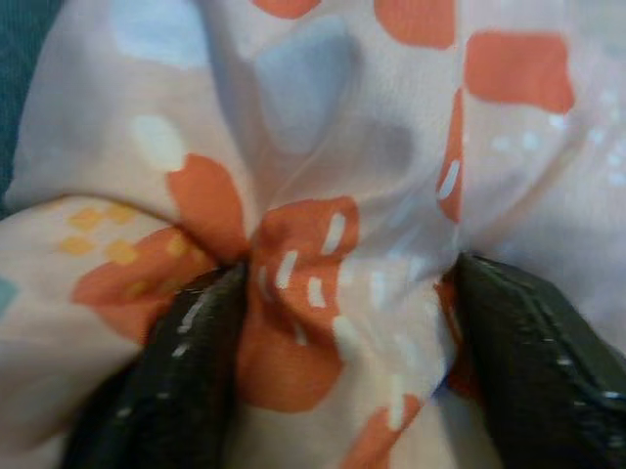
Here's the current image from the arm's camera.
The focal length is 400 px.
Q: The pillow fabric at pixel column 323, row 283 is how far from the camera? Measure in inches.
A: Somewhere near 3.3 inches.
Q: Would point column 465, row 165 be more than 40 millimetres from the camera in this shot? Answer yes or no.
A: yes
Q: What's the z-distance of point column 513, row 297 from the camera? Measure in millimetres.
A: Depth: 77 millimetres.
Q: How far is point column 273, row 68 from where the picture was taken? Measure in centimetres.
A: Depth: 8.5 centimetres.
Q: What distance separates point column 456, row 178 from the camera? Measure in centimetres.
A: I'd say 8.9 centimetres.
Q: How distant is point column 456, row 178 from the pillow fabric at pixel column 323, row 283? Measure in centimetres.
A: About 3.8 centimetres, straight-line.
